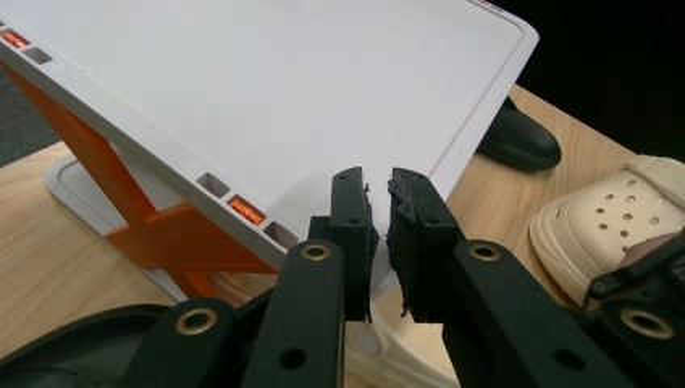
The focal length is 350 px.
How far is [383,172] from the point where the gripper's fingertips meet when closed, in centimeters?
1.7

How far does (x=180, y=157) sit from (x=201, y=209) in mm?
19

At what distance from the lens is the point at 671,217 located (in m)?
0.30

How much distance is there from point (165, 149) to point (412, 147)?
8.6 centimetres

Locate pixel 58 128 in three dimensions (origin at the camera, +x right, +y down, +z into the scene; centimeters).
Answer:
(-11.8, -2.7, 14.5)

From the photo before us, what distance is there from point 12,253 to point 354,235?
0.932 feet

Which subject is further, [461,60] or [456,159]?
[461,60]

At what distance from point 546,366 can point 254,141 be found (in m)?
0.10

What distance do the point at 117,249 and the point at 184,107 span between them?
0.641 feet

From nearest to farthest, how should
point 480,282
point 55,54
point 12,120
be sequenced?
point 480,282
point 55,54
point 12,120

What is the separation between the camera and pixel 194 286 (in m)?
0.18

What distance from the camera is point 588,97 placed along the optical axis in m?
0.74

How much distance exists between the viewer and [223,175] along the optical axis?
0.10 m

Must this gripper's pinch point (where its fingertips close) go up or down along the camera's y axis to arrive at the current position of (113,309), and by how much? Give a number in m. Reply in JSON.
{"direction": "down", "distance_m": 0.065}

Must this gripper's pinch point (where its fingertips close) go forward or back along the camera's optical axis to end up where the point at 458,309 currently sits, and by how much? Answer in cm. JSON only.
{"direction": "back", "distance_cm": 3.8}

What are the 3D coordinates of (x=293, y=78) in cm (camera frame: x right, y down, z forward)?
(-2.1, -5.0, 15.0)

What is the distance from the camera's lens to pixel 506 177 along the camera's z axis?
1.324 feet

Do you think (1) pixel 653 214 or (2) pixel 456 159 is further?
(1) pixel 653 214

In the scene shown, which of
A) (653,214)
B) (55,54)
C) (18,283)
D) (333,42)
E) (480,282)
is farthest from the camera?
(653,214)

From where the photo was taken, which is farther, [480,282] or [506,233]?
[506,233]

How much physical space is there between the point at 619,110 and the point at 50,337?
3.050ft

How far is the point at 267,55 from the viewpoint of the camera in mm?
157

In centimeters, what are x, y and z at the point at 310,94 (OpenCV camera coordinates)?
(-1.3, -4.1, 14.6)

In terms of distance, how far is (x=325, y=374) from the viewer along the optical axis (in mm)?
46

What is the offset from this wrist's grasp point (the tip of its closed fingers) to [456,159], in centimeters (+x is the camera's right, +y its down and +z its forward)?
(3.3, -2.1, 1.9)

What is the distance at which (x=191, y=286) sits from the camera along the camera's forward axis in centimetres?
18.6

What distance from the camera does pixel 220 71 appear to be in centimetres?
13.7
